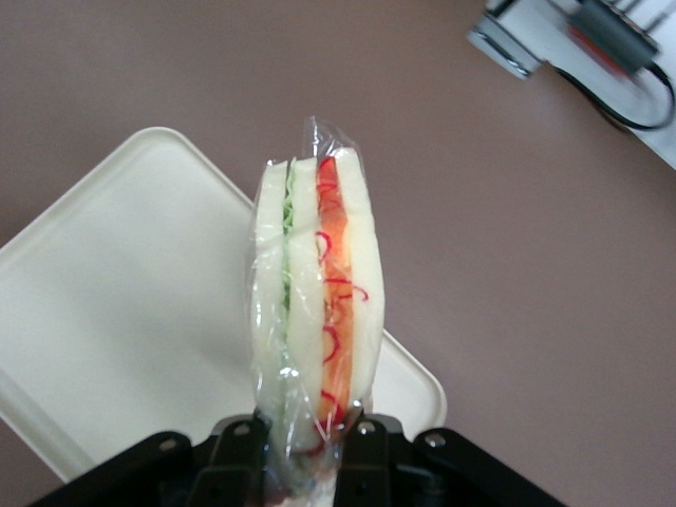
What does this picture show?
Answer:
A black gripper holds a plastic-wrapped sandwich above a white tray on a brownish surface, with part of a device and a black cable in the top right corner.
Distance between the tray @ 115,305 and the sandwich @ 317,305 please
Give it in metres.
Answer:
0.293
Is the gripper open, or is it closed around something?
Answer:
Closed around something
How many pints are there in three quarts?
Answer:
There are six pints in three quarts.
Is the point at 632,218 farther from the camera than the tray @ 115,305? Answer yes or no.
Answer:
Yes
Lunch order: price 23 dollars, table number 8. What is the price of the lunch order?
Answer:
23 dollars
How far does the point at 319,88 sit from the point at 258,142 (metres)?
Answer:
0.083
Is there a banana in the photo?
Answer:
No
